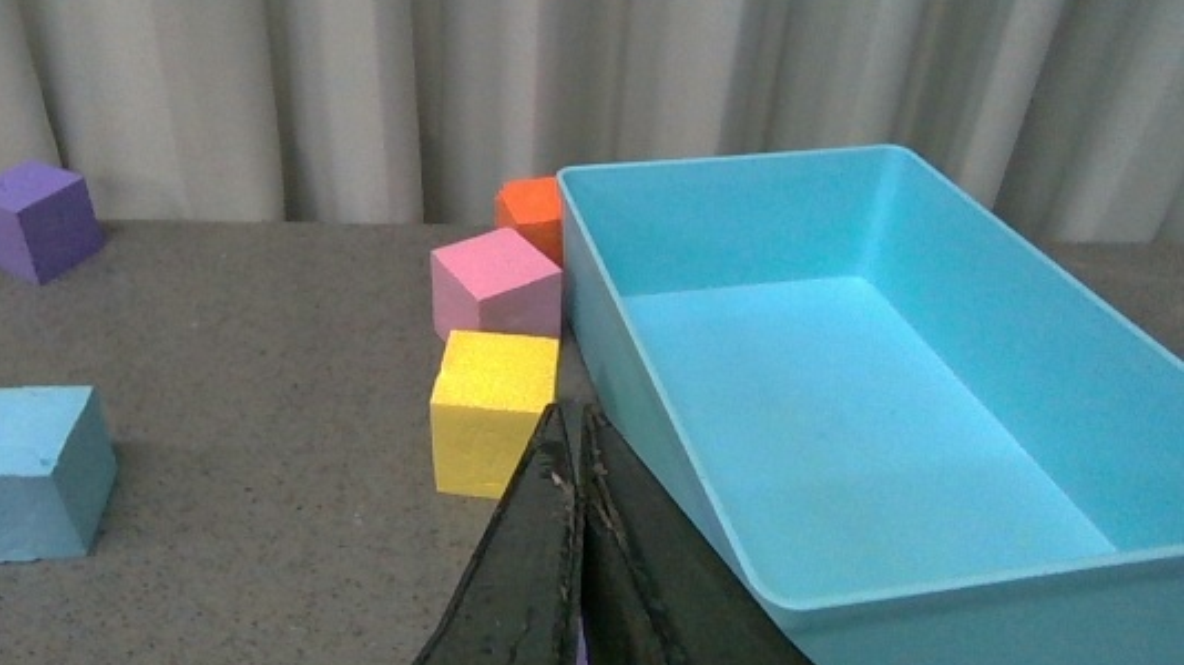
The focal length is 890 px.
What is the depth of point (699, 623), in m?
0.067
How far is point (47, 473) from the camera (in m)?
0.391
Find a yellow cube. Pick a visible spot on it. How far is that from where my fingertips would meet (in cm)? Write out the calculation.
Where the fingertips would meet: at (545, 428), depth ≈ 10.0 cm
Yellow cube: at (497, 380), depth ≈ 43.8 cm
Forward = object depth - fingertip depth = 43.8 - 10.0 = 33.8 cm
Right of the fingertips ≈ 0.3 cm
Down from the fingertips ≈ 5.2 cm
Straight-line distance = sqrt(forward^2 + right^2 + down^2) = sqrt(33.8^2 + 0.3^2 + 5.2^2) = 34.2 cm
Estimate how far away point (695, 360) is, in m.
0.548
